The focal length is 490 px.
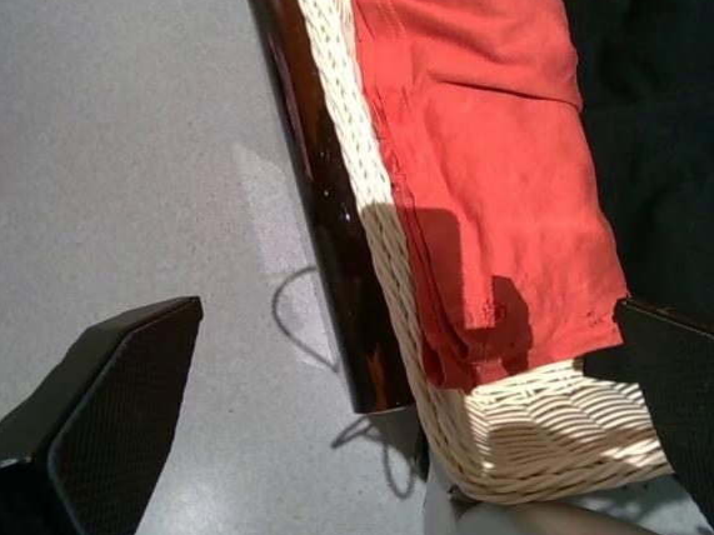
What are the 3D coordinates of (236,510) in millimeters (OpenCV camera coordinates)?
(-158, 321, 638)

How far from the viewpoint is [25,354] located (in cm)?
67.0

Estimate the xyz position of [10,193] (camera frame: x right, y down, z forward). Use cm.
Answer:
(-50.0, -10.8, 69.4)

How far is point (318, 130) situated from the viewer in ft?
0.94

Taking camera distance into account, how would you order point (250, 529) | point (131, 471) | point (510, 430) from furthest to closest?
1. point (250, 529)
2. point (510, 430)
3. point (131, 471)

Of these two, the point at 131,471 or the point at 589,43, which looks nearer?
the point at 131,471

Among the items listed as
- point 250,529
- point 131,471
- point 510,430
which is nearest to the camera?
point 131,471

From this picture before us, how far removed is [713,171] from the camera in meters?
0.26

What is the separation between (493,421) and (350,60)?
0.19m

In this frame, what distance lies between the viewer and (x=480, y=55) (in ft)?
0.83

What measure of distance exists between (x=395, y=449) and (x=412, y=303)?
0.46 meters

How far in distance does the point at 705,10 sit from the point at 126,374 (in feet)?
1.06

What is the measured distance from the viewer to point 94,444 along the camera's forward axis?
0.229 feet

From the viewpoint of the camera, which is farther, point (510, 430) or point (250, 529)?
point (250, 529)

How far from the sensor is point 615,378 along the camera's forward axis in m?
0.26

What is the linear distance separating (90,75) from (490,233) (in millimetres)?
692

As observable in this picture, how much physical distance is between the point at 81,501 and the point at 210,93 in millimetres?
687

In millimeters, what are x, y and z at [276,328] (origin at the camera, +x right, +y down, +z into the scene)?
(-107, 81, 653)

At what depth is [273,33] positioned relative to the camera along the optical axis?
305mm

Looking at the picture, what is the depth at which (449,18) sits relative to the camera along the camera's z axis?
0.26 meters

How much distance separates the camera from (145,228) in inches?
26.37

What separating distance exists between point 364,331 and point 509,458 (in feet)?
0.32

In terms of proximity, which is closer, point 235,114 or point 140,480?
point 140,480
